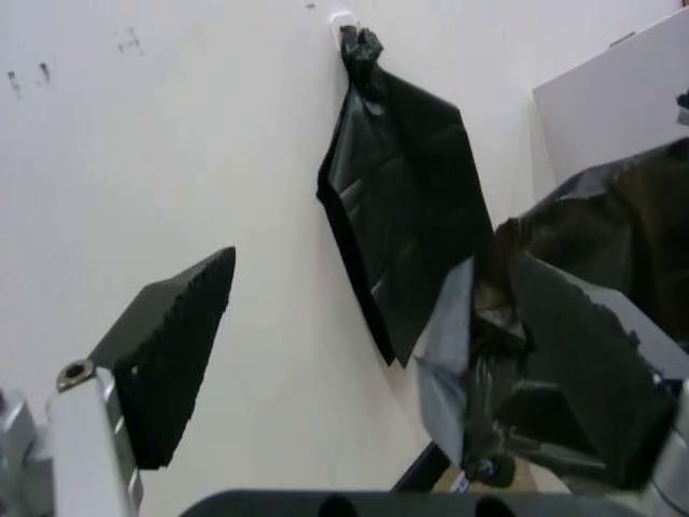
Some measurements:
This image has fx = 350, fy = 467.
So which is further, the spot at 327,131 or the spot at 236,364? The spot at 327,131
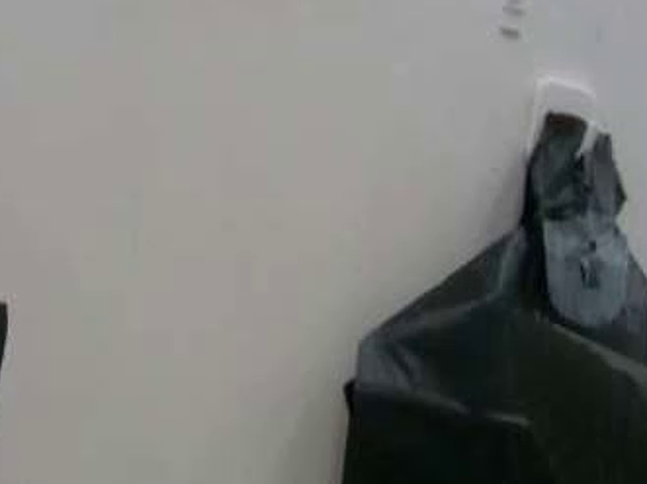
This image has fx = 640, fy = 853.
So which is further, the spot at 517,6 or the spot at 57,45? The spot at 517,6
